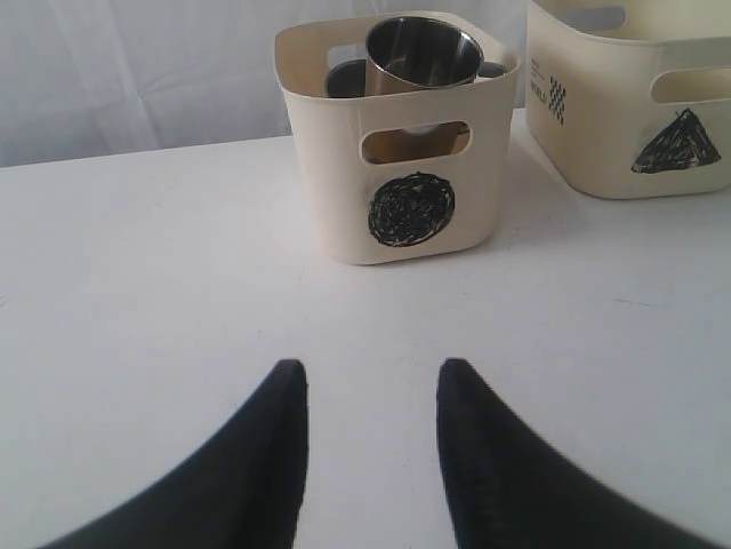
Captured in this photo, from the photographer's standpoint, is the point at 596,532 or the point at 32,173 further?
the point at 32,173

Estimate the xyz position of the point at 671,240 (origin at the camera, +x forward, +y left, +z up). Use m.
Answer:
(0.504, -0.273, 0.007)

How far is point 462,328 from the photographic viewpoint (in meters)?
0.427

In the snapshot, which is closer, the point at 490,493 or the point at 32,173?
the point at 490,493

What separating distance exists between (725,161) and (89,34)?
29.11 inches

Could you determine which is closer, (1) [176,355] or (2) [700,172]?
(1) [176,355]

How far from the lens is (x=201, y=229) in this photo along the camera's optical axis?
22.95 inches

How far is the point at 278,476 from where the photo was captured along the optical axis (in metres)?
0.109

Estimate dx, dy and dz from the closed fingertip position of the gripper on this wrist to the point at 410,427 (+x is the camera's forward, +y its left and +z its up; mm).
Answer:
(232, -28, -79)

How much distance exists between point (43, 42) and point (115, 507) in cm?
81.3

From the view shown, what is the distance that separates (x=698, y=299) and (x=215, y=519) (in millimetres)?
455

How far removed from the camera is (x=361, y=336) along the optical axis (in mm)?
427

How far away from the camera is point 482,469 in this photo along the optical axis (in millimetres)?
100

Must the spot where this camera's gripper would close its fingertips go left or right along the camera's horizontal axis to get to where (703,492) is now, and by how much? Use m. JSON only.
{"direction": "right", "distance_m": 0.178}

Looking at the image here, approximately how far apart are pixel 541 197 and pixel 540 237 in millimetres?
75

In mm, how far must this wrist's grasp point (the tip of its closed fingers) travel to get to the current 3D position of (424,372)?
280

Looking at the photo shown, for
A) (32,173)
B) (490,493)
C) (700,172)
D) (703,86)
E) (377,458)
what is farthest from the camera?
(32,173)

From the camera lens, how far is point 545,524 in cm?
7.1

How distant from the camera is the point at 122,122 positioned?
0.782m

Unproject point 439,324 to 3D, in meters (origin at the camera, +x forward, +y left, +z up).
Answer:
(0.434, -0.059, -0.058)

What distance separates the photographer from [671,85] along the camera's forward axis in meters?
0.592

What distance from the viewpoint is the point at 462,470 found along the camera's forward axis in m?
0.110

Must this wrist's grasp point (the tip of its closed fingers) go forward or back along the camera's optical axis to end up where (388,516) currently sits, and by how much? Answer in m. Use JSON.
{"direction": "forward", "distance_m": 0.180}

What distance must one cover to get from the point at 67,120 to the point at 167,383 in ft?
1.748

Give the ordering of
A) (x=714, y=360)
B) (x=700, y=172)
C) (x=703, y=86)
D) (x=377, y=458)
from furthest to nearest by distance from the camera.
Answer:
(x=703, y=86) → (x=700, y=172) → (x=714, y=360) → (x=377, y=458)

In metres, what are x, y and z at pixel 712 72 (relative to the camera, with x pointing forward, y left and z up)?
(0.606, -0.372, 0.188)

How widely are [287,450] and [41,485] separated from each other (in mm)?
298
